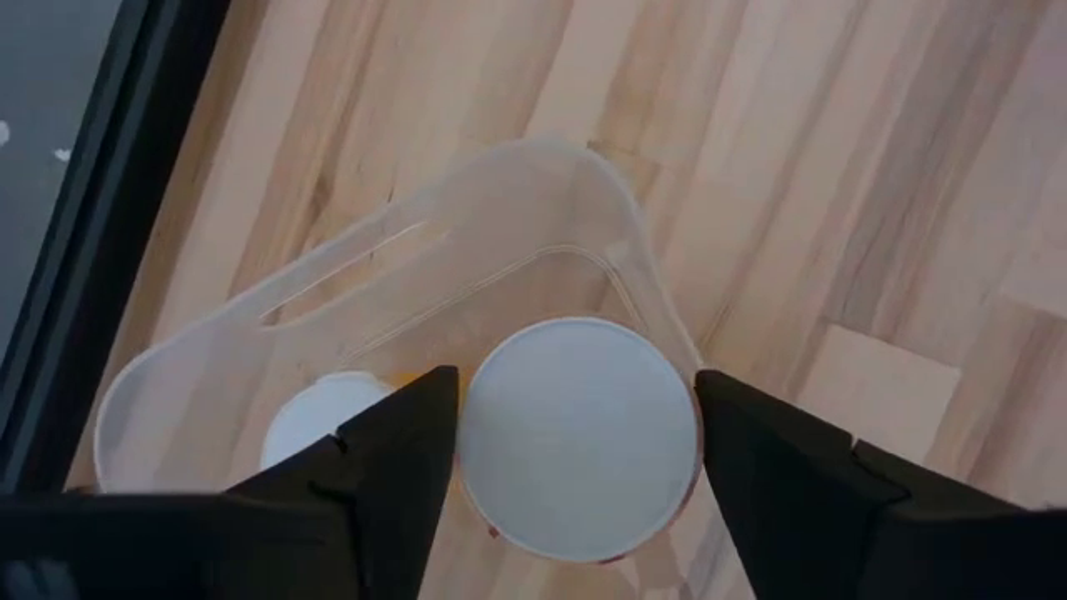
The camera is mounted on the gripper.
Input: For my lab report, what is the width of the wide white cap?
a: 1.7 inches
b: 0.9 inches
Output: a: 1.7 inches
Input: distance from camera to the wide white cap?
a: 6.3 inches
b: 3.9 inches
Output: b: 3.9 inches
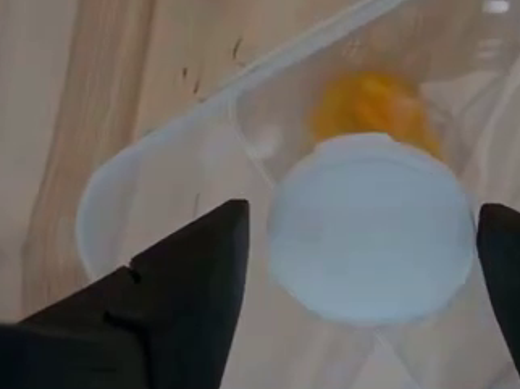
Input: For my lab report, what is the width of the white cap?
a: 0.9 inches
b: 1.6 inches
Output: b: 1.6 inches
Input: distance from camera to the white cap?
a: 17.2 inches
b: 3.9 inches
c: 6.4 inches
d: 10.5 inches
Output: b: 3.9 inches
